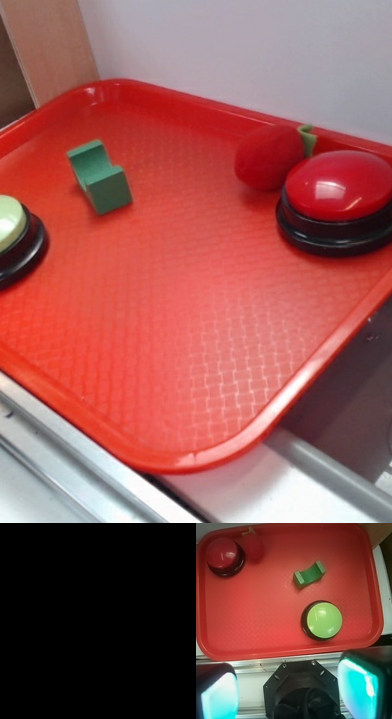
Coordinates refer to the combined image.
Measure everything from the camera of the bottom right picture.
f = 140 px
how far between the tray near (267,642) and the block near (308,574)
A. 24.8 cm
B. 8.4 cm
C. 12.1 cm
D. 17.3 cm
D
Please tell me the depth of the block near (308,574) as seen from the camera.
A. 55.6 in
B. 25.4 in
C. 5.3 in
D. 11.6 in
D
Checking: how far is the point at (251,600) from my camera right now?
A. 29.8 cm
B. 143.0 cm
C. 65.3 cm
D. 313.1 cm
A
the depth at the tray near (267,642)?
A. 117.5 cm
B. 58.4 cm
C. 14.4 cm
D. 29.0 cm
D
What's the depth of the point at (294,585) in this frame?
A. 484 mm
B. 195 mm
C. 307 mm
C
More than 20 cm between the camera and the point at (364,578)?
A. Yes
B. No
A
